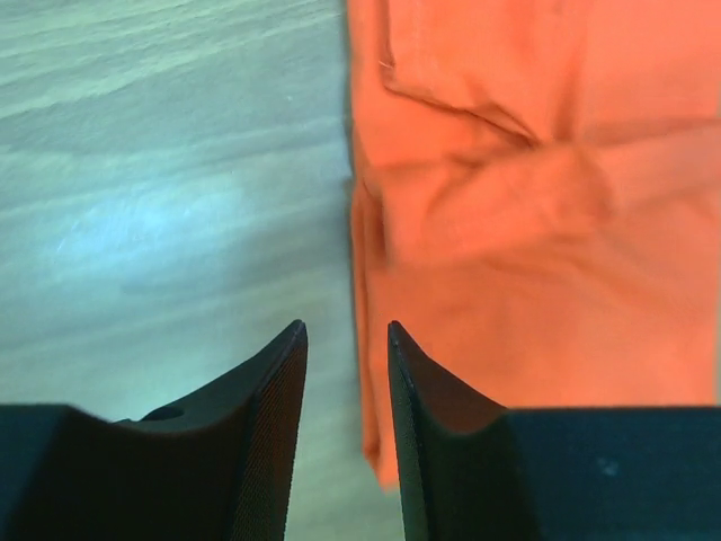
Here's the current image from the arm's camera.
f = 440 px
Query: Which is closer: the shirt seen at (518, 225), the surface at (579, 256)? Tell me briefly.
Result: Closer: the shirt seen at (518, 225)
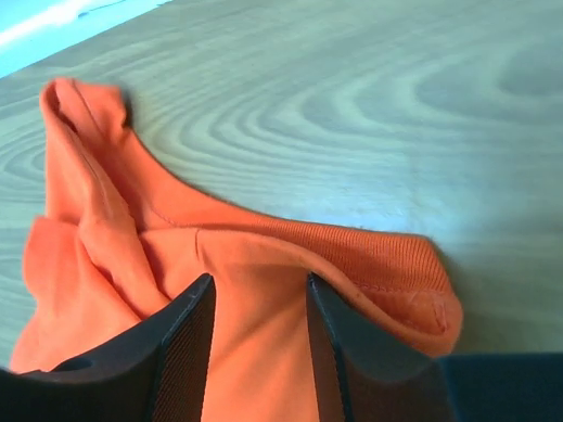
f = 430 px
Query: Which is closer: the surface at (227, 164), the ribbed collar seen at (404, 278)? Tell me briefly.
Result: Closer: the ribbed collar seen at (404, 278)
